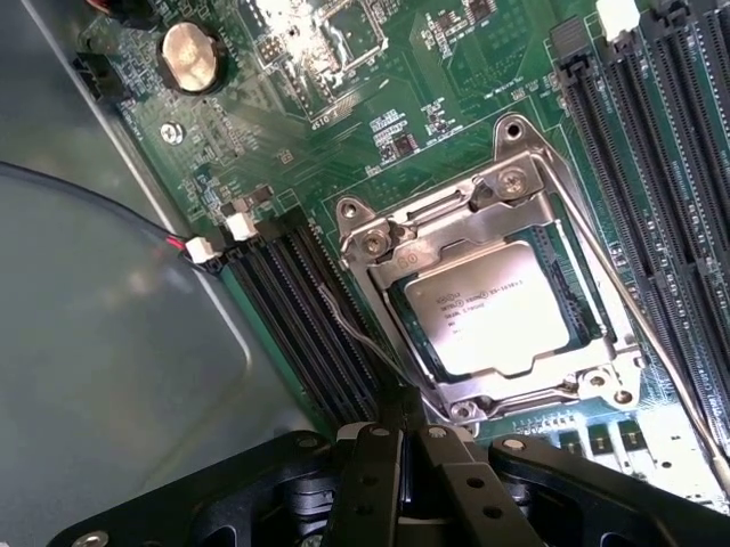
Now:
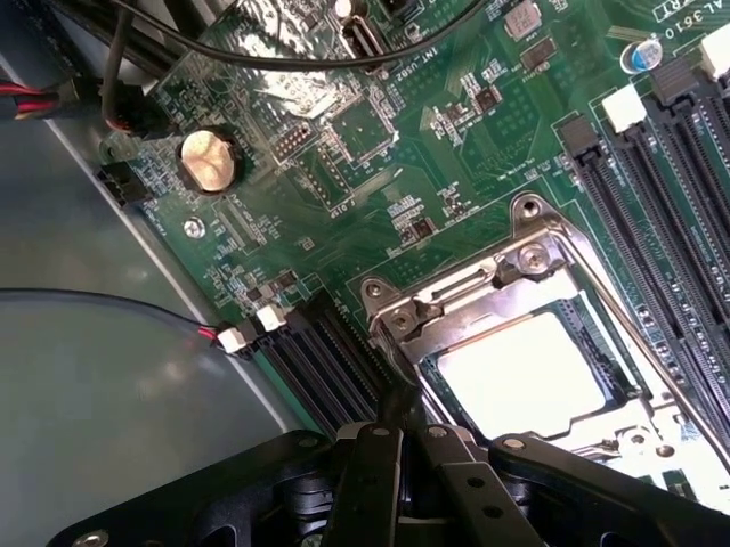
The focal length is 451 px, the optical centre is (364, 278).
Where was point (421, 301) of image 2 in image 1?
[395, 222]
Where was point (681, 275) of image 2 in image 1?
[658, 212]
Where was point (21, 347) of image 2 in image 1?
out of view
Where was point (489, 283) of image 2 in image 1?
[465, 205]
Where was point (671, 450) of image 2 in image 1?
[629, 397]
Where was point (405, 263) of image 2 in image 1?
[383, 183]
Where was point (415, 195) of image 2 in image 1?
[399, 109]
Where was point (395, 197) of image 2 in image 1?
[378, 111]
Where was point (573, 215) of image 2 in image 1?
[556, 141]
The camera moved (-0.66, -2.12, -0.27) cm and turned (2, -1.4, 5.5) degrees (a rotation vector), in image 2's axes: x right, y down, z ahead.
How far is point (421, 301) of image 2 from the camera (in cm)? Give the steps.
Match in image 1: (395, 222)
Lens distortion: small
Corrected for the turn = (395, 222) rotated by (-2, 1.4, -5.5) degrees = (401, 235)
Shift in y = 235 - 301 = -66 px
Pixels from centre = 235 - 278 = -43 px
Depth = (focal length * move down - pixels from centre * move ahead) / shift = (451 * (-2.12) - (-43) * (-0.27)) / (-66) = (-956.12 - 11.61) / (-66) = -967.73 / (-66) = 14.7 cm
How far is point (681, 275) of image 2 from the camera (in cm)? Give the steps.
Match in image 1: (658, 212)
Lens distortion: small
Corrected for the turn = (658, 212) rotated by (-2, 1.4, -5.5) degrees = (665, 198)
Shift in y = 198 - 275 = -77 px
Pixels from centre = 198 - 278 = -80 px
Depth = (focal length * move down - pixels from centre * move ahead) / shift = (451 * (-2.12) - (-80) * (-0.27)) / (-77) = (-956.12 - 21.6) / (-77) = -977.72 / (-77) = 12.7 cm
